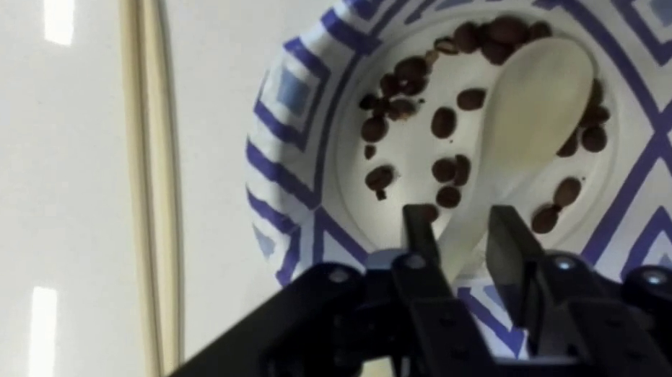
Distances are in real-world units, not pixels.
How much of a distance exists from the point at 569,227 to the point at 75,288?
20.8 centimetres

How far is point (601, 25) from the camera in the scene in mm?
149

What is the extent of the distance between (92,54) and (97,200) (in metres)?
0.059

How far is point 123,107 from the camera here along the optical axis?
19.9cm

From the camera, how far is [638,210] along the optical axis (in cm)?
17.4

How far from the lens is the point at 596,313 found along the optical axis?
0.098 m

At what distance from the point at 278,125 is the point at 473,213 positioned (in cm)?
8.0

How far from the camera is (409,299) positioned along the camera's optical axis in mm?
108

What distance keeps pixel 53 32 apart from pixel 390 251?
14.1 cm

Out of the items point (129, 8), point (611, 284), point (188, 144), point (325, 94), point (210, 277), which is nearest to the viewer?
point (611, 284)

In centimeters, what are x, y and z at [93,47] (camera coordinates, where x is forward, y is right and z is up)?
(19.1, -8.5, 5.0)

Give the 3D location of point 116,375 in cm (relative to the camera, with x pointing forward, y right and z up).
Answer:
(26.1, -10.6, -9.1)

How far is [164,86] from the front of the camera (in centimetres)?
19.4

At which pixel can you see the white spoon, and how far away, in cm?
(530, 109), 17.0 cm

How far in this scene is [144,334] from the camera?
24.6cm

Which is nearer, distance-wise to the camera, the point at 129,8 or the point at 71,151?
the point at 129,8

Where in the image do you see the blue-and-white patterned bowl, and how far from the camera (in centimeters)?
(299, 94), 14.8 centimeters

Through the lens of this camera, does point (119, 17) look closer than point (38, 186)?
Yes

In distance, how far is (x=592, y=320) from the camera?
0.314ft
